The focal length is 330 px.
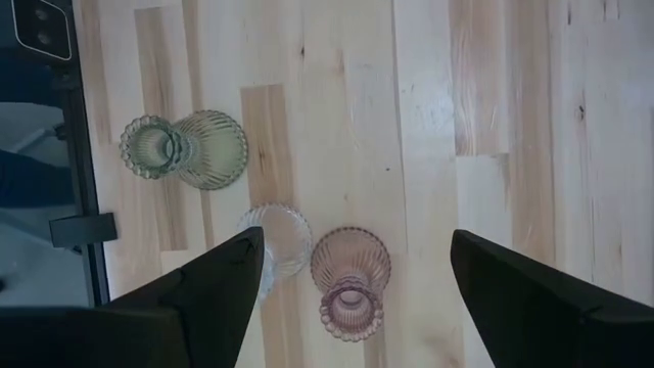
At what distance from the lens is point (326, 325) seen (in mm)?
204

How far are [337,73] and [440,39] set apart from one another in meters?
0.088

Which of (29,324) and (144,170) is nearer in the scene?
(29,324)

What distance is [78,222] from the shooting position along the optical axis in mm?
292

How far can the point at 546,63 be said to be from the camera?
0.868 ft

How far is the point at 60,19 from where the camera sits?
0.270 m

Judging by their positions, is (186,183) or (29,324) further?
(186,183)

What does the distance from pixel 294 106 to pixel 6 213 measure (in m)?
0.287

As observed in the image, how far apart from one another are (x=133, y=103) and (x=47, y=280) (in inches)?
7.26

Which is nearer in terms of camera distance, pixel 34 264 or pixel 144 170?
pixel 144 170

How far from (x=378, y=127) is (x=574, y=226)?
0.598 ft

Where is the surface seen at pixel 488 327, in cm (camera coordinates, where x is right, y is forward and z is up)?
(4.2, 8.5, -3.7)

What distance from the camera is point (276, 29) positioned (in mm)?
276

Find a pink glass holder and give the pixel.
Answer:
(351,276)

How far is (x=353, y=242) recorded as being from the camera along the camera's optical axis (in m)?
0.282

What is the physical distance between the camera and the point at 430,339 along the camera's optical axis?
0.937 ft

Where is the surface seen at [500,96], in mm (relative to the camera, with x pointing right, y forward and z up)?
(140, 269, 73)

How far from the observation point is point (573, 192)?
270 mm
